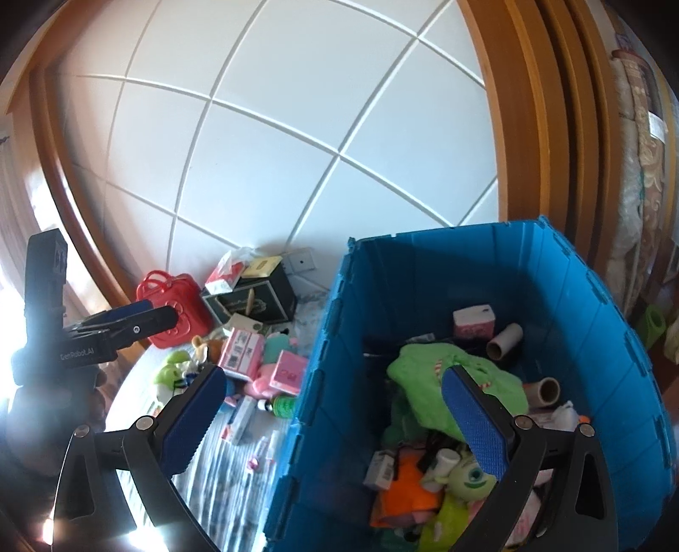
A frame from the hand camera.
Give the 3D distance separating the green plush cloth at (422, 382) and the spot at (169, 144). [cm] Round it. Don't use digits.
ninety-three centimetres
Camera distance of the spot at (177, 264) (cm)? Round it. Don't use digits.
ninety-two centimetres
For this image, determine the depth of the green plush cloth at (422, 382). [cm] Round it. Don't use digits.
thirty-one centimetres
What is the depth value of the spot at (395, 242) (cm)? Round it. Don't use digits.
forty-nine centimetres
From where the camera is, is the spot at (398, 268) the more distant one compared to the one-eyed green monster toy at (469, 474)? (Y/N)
Y
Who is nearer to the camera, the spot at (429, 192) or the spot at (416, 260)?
the spot at (416, 260)
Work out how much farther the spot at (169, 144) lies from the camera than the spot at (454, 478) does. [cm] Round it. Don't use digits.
thirty-nine centimetres
